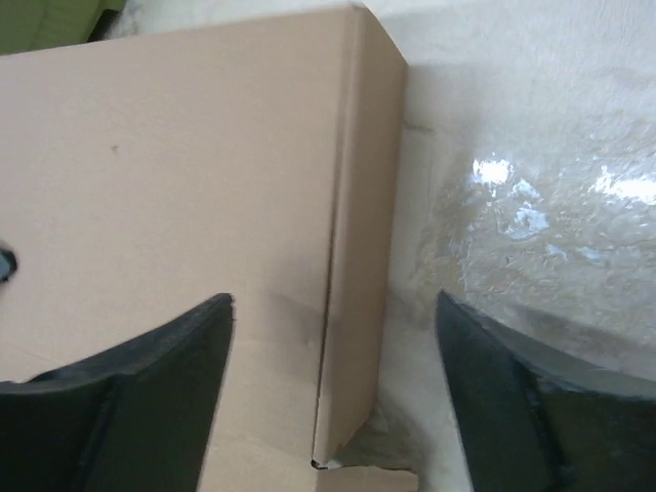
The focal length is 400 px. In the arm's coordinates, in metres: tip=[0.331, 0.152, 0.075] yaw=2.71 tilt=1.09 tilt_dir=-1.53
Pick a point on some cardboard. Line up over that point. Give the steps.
Cardboard: at (182, 168)
Spot straight below the gripper: (347, 299)
Offset right in the picture ~ -0.072 m
Offset up in the picture ~ 0.057 m
Picture right, in the arm's axes = (cos(yaw), sin(yaw)) = (cos(2.71), sin(2.71)) = (-0.908, 0.418)
Picture up, in the arm's axes = (-sin(yaw), cos(yaw)) = (-0.418, -0.908)
Move = offset right * picture right + offset up * picture up = -0.072 * (-0.908, 0.418) + 0.057 * (-0.418, -0.908) = (0.042, -0.082) m
New position = tip + move = (0.331, 0.152) + (0.042, -0.082) = (0.373, 0.070) m
Distance to move = sqrt(0.042**2 + (-0.082)**2) = 0.092 m
Lined up before the move (within 0.02 m)? 0.092 >= 0.02, so no
